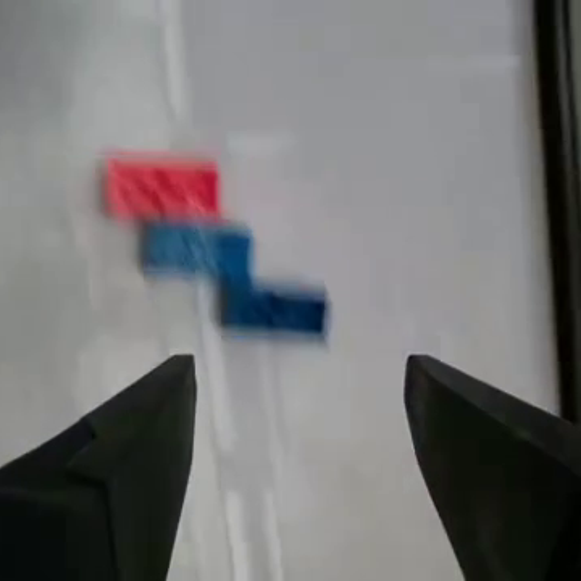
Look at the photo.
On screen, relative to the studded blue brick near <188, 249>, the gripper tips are lower.
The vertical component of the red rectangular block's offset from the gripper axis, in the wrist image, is 7 millimeters up.
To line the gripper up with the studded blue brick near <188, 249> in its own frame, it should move 44 millimeters to the left and 27 millimeters down.
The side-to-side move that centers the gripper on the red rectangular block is 59 millimeters to the left.
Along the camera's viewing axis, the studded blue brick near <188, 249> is 303 millimeters out.
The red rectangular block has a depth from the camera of 299 millimeters.
